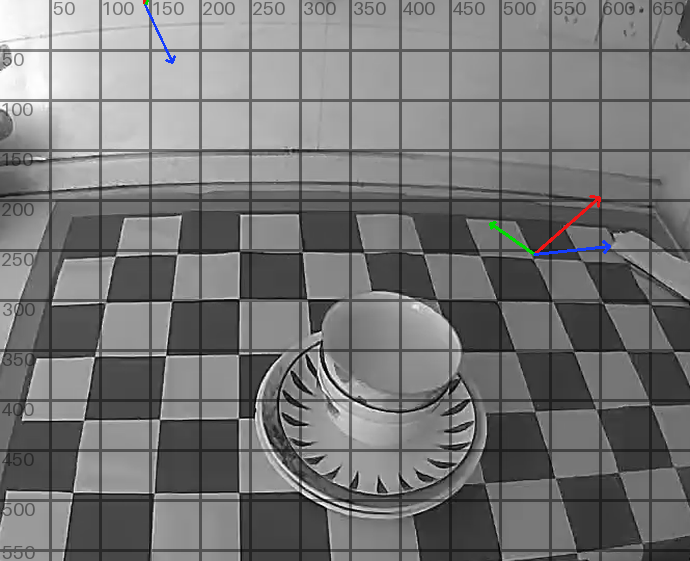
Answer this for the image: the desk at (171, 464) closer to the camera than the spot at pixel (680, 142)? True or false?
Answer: True
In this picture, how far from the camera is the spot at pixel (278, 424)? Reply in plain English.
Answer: It's 0.541 metres away.
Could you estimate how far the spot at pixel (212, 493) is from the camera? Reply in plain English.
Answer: The camera is 0.532 metres from the spot at pixel (212, 493).
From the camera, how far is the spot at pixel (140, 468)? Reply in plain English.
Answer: The spot at pixel (140, 468) sits about 0.542 metres away.
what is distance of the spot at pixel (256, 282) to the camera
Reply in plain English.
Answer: 0.733 metres.
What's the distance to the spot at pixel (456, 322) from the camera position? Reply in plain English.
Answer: It's about 0.715 metres away.
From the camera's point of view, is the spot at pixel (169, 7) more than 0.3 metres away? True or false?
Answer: True
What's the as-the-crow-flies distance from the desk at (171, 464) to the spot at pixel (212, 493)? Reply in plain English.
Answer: That's roughly 0.050 metres.
